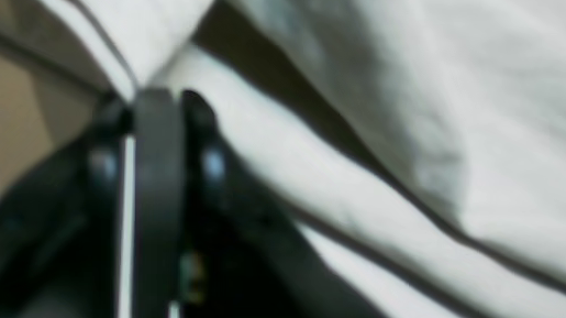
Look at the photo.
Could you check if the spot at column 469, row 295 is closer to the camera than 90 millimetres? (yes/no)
no
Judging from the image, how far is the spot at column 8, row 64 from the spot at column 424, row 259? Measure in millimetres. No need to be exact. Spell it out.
one hundred thirty-two millimetres
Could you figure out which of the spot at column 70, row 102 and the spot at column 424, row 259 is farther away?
the spot at column 424, row 259
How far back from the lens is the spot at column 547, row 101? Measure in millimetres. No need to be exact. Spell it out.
two hundred fourteen millimetres
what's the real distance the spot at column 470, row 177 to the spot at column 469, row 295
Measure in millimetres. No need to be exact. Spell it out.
thirty-five millimetres
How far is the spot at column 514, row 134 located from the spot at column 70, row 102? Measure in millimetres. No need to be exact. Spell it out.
one hundred thirty-eight millimetres
